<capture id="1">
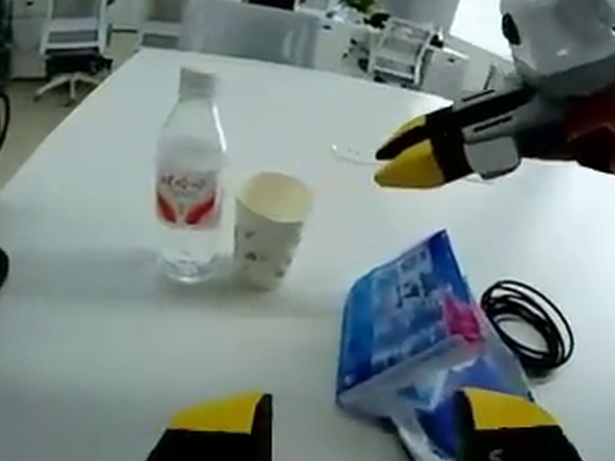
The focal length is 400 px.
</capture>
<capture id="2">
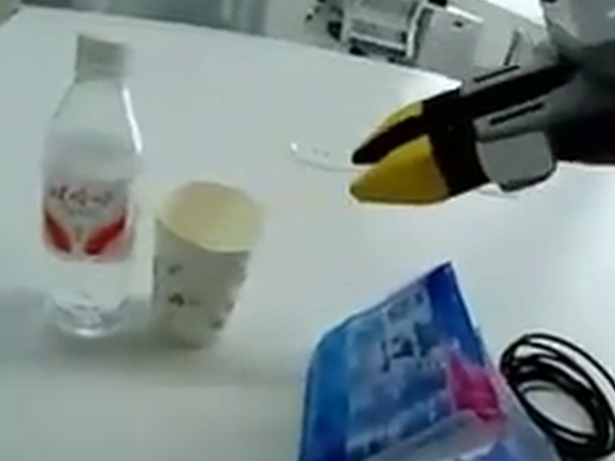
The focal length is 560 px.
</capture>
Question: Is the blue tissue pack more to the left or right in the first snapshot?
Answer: Right.

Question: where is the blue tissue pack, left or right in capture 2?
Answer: Right.

